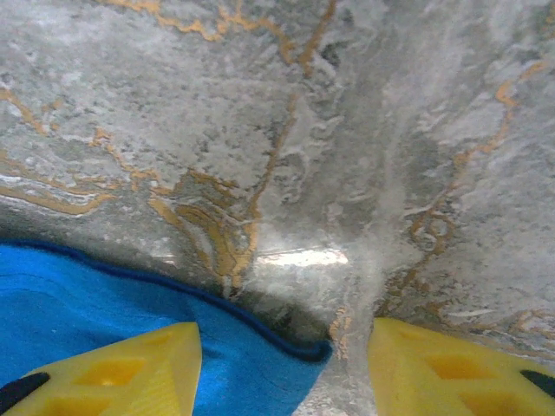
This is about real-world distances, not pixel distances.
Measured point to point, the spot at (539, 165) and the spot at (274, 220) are 5.5 centimetres apart.
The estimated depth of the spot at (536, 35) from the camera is 5.6 centimetres.
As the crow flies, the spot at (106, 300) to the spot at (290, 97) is 7.0 centimetres.
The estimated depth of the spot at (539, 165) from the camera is 6.6 centimetres.
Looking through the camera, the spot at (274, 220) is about 7.9 centimetres away.
